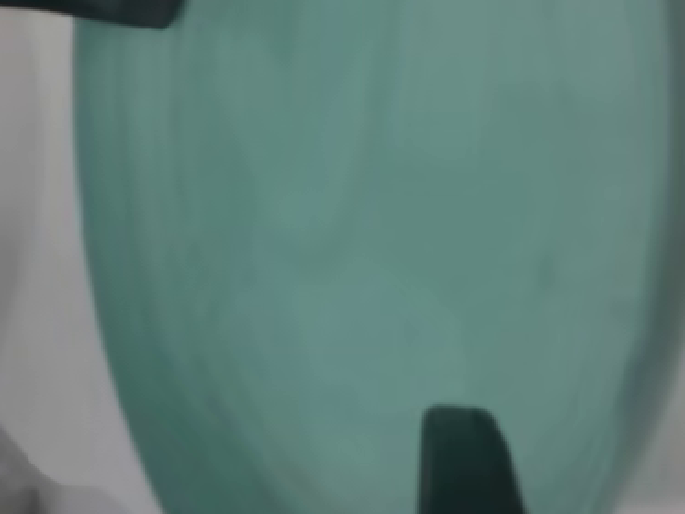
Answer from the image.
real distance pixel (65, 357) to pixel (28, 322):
3.2 centimetres
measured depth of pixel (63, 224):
44.7 centimetres
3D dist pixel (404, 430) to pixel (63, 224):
24.1 centimetres
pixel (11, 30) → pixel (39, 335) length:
13.0 centimetres
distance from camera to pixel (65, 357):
45.6 centimetres
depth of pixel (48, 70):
44.3 centimetres
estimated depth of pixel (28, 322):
47.6 centimetres
